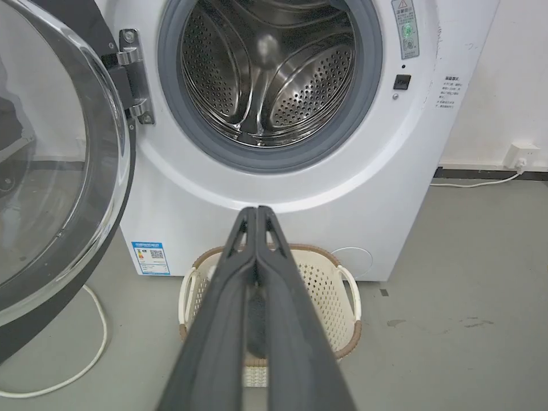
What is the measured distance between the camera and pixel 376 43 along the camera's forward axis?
38.9 cm

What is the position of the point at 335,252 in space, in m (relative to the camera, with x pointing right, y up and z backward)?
(0.132, -0.103, -0.612)

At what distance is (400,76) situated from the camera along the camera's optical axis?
0.417 metres

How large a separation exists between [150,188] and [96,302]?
336 mm

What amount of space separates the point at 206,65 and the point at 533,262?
105.6 centimetres

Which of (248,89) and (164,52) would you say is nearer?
(164,52)

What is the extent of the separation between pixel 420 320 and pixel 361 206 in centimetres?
31.7

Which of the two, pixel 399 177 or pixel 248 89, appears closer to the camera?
pixel 399 177

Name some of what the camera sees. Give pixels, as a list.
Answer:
- door (3,171)

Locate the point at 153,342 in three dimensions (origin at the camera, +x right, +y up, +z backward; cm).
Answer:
(-24.9, -28.5, -56.7)

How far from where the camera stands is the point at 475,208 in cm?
98.3

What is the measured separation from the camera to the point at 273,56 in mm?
728

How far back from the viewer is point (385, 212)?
548 mm

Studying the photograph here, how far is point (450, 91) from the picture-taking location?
41.2 centimetres

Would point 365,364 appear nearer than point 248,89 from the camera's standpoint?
Yes

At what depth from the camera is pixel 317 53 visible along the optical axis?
724mm

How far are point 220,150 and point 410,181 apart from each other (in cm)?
34.7

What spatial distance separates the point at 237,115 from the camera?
31.89 inches
